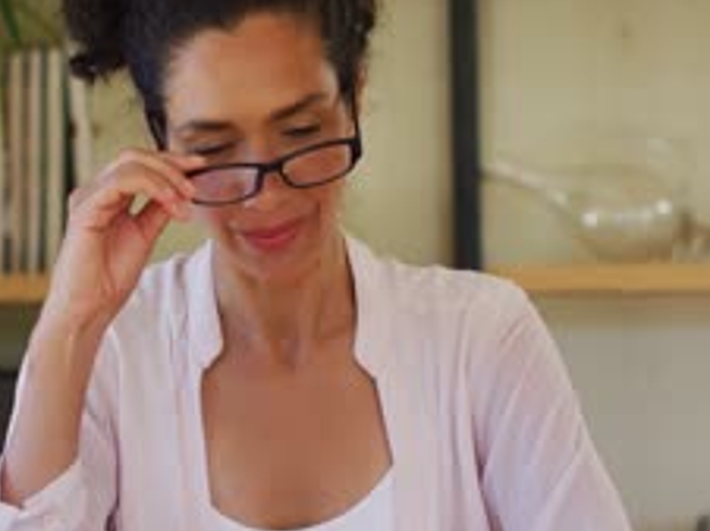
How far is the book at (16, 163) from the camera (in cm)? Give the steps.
Endpoints: (16, 54), (17, 271)
True size ≈ 28.6 cm
Size in the image = √((17 - 16)² + (271 - 54)²) = 217 px
Focal length ≈ 2220 px
Depth = focal length · true size / size in the image = 2220 · 28.6 / 217 = 292.6 cm
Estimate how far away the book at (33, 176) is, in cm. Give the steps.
Endpoints: (39, 55), (34, 273)
True size ≈ 28.5 cm
Size in the image = √((39 - 34)² + (273 - 55)²) = 218 px
Depth = focal length · true size / size in the image = 2220 · 28.5 / 218 = 290.2 cm
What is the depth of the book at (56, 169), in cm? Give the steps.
Endpoints: (57, 49), (53, 263)
True size ≈ 28.1 cm
Size in the image = √((57 - 53)² + (263 - 49)²) = 214 px
Depth = focal length · true size / size in the image = 2220 · 28.1 / 214 = 291.5 cm
